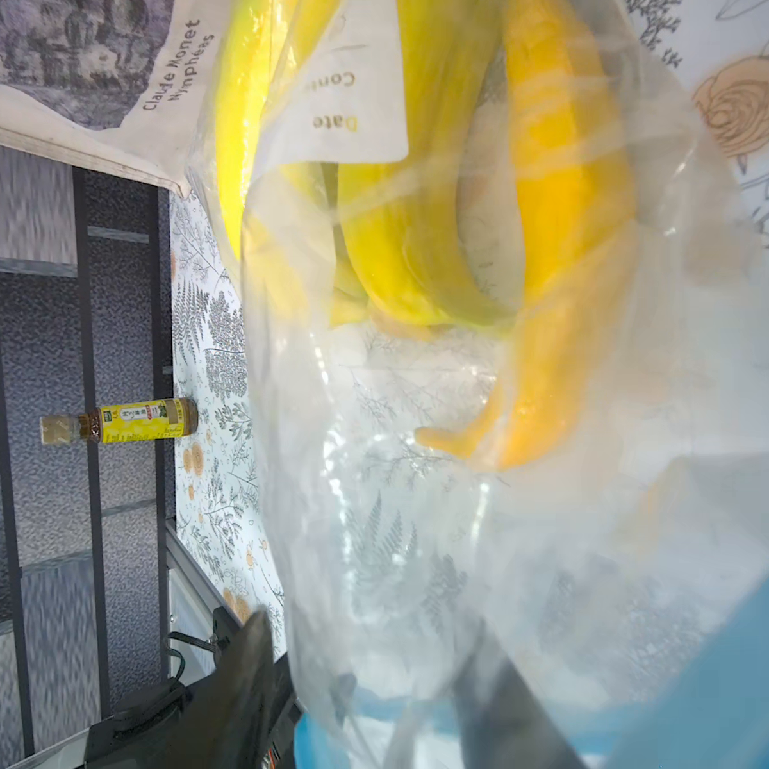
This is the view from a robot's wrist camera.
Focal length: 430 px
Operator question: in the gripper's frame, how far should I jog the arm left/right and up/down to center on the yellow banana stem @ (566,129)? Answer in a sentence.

Aligning the claw with the yellow banana stem @ (566,129) in the tool frame takes 6.5 centimetres right and 9.5 centimetres up.

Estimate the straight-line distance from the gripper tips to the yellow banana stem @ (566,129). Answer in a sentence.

Right now, the yellow banana stem @ (566,129) is 14.9 centimetres from the gripper tips.

